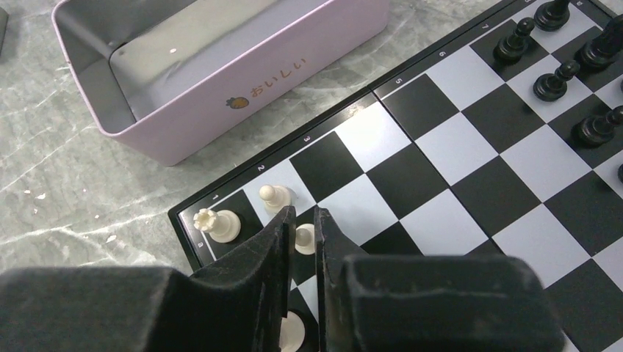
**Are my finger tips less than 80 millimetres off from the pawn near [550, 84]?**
No.

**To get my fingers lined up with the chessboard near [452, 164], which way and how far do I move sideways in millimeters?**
Right: 79 millimetres.

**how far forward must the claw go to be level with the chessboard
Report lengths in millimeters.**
33 millimetres.

